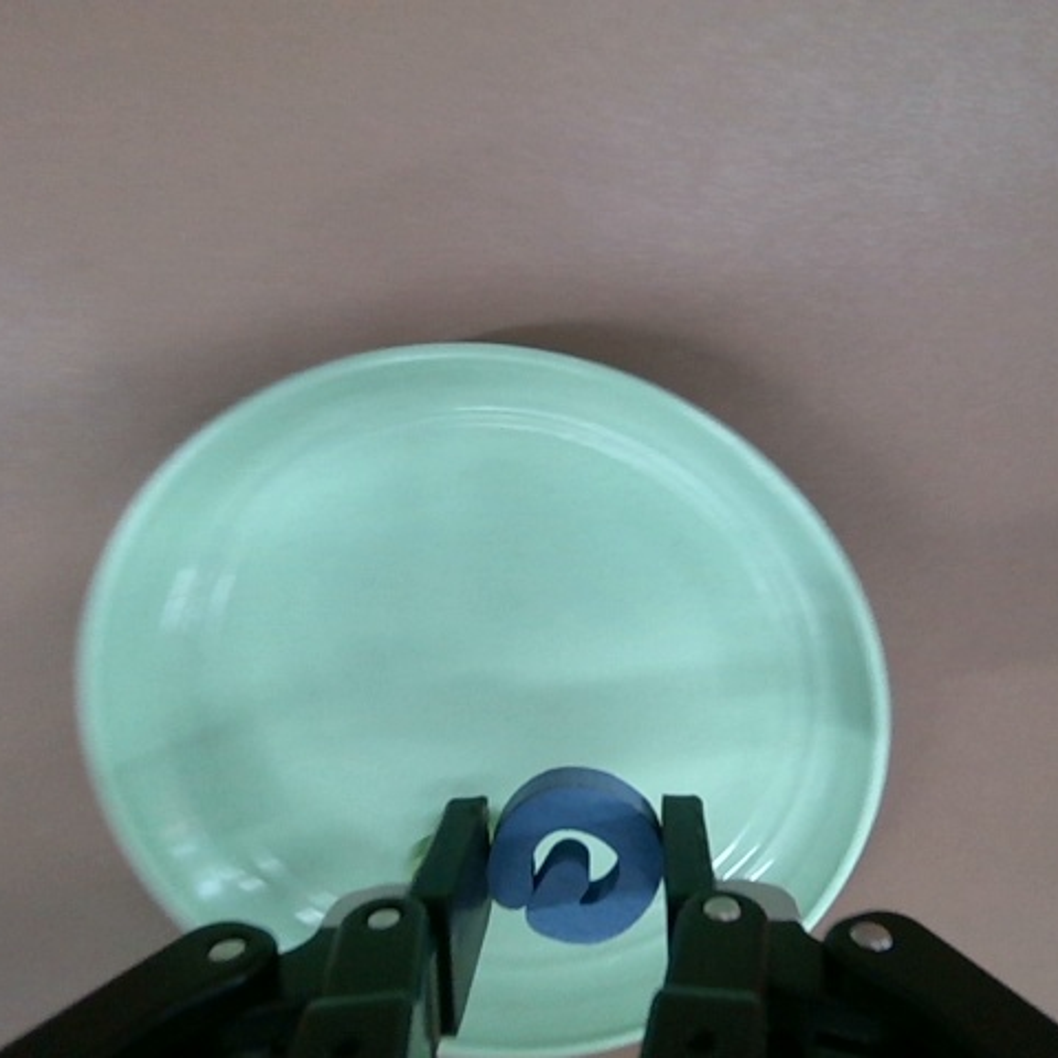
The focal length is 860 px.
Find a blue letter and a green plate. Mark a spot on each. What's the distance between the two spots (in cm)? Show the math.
Blue letter: at (574, 856), depth ~ 14.9 cm
Green plate: at (479, 664), depth ~ 22.9 cm
Gap in the image plane ~ 3.7 cm
Depth gap = 22.9 - 14.9 = 8.0 cm
Distance = sqrt(gap in the image plane**2 + depth gap**2) = sqrt(3.7**2 + 8.0**2) = 8.8 cm
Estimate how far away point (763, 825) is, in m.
0.233
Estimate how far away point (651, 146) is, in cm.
19.2
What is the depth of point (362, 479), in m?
0.213
